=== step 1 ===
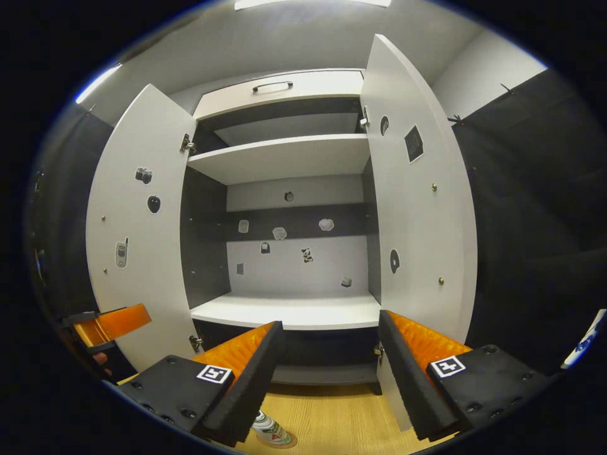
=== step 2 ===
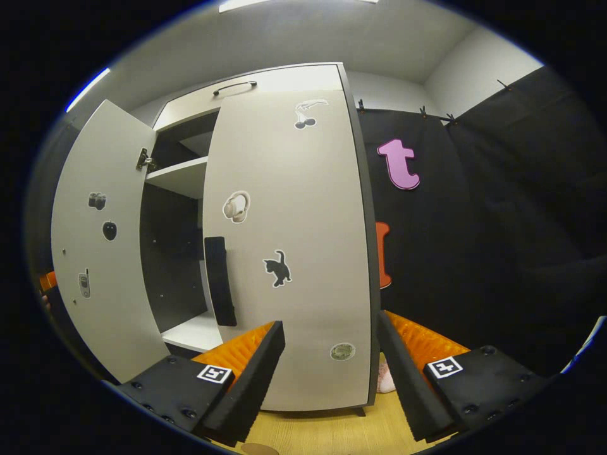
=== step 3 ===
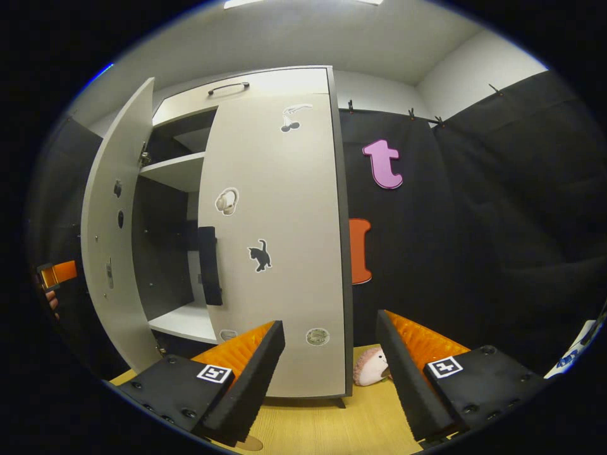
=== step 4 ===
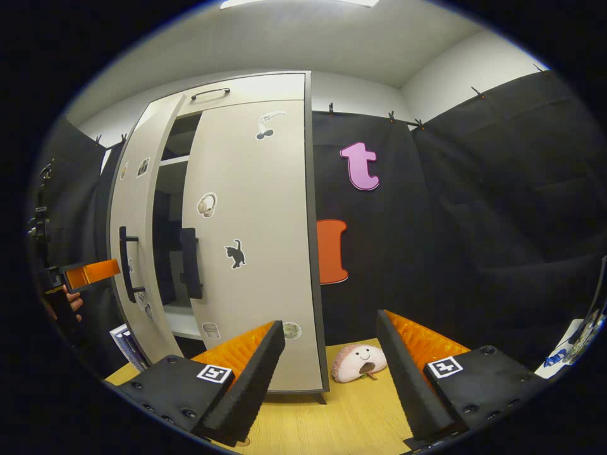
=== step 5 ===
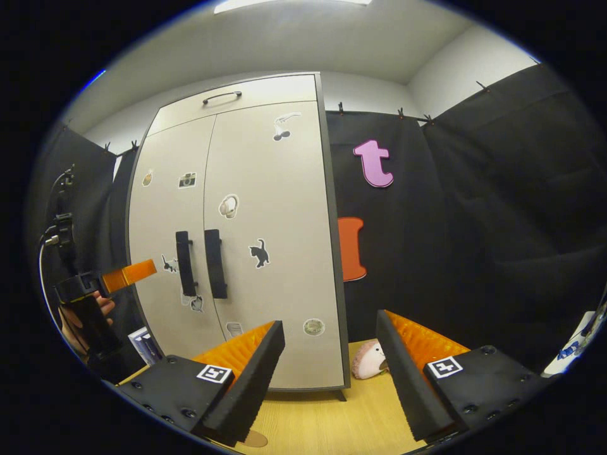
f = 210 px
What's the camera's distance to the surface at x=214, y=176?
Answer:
36.6 cm
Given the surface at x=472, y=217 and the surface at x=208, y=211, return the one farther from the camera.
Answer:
The surface at x=472, y=217
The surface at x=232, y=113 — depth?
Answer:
38.5 cm
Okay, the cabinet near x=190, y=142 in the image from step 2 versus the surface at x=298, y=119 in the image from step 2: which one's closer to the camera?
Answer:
The surface at x=298, y=119 in the image from step 2
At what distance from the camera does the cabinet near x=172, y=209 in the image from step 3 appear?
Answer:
55.8 cm
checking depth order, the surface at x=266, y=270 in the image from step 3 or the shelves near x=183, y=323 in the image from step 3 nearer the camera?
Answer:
The surface at x=266, y=270 in the image from step 3
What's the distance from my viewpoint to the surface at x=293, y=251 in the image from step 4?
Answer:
35.2 cm
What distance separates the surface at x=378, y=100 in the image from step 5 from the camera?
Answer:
133.6 cm
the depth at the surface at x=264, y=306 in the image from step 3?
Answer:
30.9 cm
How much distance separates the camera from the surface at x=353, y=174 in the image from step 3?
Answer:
86.1 cm
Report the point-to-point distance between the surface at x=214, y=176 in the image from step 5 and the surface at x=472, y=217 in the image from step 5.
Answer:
96.8 cm
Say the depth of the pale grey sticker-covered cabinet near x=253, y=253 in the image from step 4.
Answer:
34.2 cm
